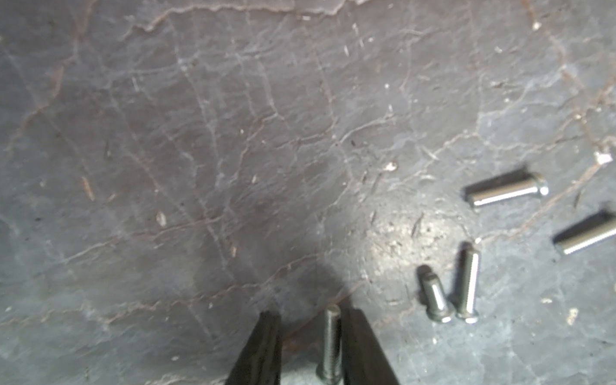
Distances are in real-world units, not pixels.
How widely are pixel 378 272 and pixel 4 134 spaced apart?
113 mm

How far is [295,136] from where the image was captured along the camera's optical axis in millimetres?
83

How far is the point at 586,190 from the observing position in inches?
3.78

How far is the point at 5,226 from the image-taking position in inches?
3.28

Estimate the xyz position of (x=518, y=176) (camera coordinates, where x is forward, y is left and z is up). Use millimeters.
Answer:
(93, -67, 5)

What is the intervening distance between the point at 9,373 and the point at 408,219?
13.3 centimetres

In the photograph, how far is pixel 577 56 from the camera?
0.08m

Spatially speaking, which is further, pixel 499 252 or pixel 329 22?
pixel 499 252

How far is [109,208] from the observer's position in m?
0.08

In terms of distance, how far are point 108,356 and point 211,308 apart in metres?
0.04

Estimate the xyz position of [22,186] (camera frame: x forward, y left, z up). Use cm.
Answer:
(8.1, 8.0, 0.2)

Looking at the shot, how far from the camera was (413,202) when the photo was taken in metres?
0.09

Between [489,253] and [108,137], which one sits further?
[489,253]

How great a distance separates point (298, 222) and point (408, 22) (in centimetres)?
6.3

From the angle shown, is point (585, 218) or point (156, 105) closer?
point (156, 105)

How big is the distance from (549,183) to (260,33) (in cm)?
10.1

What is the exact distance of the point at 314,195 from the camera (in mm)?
88

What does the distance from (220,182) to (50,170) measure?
1.83 inches

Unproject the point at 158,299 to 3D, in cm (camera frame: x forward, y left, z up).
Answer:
(9.3, 4.7, -3.1)

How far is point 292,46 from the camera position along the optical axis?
0.251 ft

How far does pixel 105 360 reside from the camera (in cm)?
9.7
